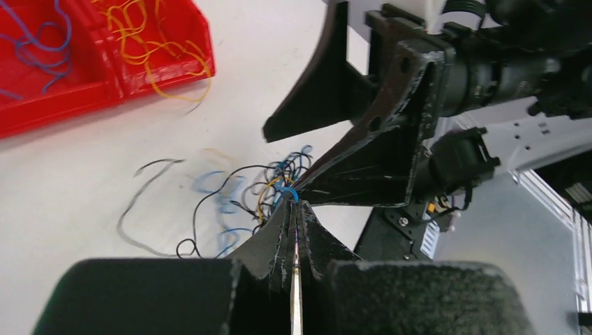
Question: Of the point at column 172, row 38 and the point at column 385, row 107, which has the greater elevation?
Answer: the point at column 385, row 107

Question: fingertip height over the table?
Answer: about 23.0 centimeters

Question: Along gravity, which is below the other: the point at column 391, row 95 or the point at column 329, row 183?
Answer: the point at column 329, row 183

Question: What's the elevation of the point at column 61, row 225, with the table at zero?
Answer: about 0.0 centimeters

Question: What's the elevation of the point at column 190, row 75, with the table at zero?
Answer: about 3.4 centimeters

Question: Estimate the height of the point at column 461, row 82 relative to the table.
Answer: about 27.0 centimeters

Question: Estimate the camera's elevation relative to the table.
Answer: about 35.9 centimeters

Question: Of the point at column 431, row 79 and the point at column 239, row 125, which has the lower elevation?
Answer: the point at column 239, row 125

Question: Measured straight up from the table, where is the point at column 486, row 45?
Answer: about 28.8 centimeters

